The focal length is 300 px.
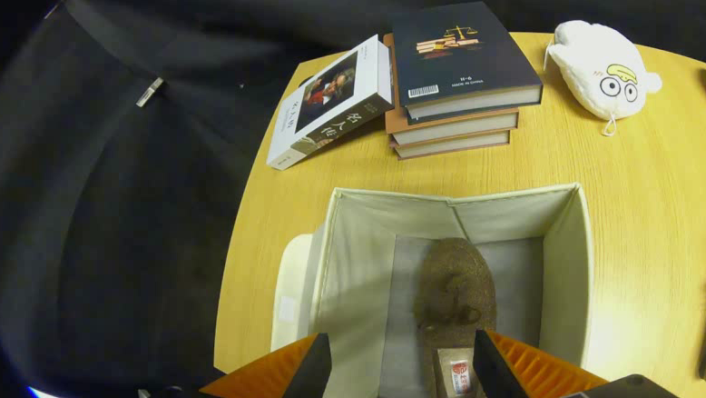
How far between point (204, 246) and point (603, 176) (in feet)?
3.270

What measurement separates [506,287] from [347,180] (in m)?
0.302

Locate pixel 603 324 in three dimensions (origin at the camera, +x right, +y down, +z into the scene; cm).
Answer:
(28.6, 16.6, 22.4)

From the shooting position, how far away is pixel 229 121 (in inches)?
37.74

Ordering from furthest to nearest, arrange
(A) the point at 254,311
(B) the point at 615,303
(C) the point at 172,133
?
1. (C) the point at 172,133
2. (A) the point at 254,311
3. (B) the point at 615,303

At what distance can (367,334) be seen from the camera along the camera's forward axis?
29.1 centimetres

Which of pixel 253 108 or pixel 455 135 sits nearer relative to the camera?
pixel 455 135

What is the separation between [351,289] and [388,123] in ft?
0.793

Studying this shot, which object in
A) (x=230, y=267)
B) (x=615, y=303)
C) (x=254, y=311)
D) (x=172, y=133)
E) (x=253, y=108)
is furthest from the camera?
(x=253, y=108)

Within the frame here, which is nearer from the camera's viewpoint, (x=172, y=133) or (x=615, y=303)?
(x=615, y=303)

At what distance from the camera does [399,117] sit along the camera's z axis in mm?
370

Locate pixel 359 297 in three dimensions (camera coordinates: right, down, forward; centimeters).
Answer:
(0.4, 11.1, 28.1)

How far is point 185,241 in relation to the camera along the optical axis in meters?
0.811

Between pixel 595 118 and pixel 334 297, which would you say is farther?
pixel 595 118

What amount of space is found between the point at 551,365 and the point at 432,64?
14.81 inches

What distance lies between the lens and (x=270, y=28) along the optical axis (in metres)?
0.641

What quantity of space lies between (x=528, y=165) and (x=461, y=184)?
99 millimetres

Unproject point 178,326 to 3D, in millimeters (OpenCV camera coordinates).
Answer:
(-553, 416, 713)

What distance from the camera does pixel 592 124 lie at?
324mm

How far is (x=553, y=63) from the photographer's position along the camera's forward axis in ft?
1.289

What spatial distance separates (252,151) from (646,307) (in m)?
1.166

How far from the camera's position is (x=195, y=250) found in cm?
82.7

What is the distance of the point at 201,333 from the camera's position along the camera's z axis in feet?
2.469
